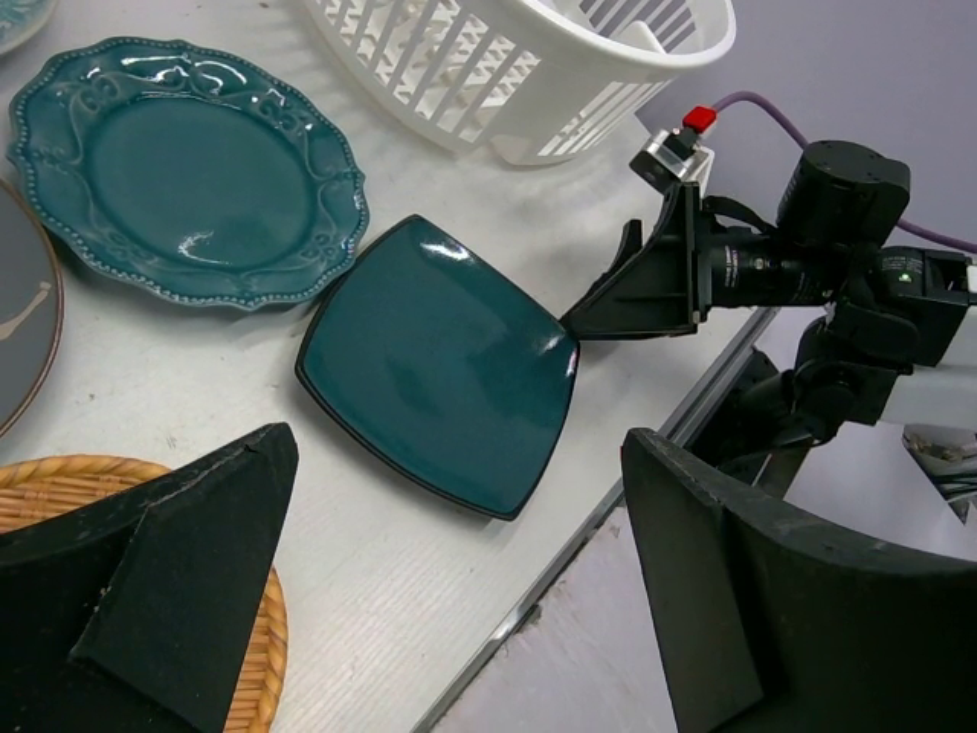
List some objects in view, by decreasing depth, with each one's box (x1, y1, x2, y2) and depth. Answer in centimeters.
white plastic laundry basket: [304, 0, 736, 165]; 42.5 cm
teal scalloped plate: [8, 38, 369, 310]; 38.0 cm
woven wicker basket: [0, 455, 287, 733]; 26.4 cm

